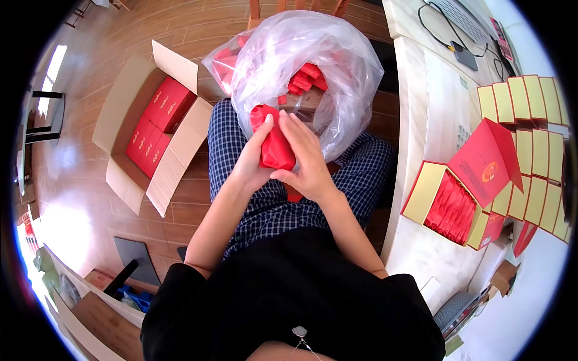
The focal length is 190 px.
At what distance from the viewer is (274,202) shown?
0.47 meters

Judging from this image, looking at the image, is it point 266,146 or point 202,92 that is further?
point 202,92

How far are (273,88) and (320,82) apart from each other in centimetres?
22.8

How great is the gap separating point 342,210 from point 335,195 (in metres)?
0.04

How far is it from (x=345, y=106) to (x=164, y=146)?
0.87 m

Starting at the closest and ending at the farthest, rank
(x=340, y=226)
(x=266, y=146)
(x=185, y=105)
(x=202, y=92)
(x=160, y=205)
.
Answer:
(x=266, y=146) → (x=340, y=226) → (x=160, y=205) → (x=185, y=105) → (x=202, y=92)

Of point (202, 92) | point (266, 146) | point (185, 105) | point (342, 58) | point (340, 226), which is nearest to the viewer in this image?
point (266, 146)

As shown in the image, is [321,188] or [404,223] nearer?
[321,188]

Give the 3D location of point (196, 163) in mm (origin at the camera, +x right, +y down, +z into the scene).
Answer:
(-598, -108, 1003)

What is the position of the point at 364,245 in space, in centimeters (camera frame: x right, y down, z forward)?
(13.7, 12.6, 33.4)

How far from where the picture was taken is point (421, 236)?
1.141ft

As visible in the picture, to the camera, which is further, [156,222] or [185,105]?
[156,222]

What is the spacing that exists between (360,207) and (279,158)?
31.4cm

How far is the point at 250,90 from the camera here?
34.5 centimetres

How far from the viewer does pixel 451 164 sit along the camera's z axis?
0.24 metres

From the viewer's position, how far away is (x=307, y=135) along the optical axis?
0.970 feet

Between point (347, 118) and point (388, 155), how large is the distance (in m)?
0.20

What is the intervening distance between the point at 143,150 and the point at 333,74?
981 mm

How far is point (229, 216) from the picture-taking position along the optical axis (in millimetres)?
298

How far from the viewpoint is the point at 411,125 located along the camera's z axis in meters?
0.29

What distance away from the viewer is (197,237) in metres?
0.29

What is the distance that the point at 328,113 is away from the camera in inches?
20.53

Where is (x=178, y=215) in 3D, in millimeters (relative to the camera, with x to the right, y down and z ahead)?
(-712, 209, 955)
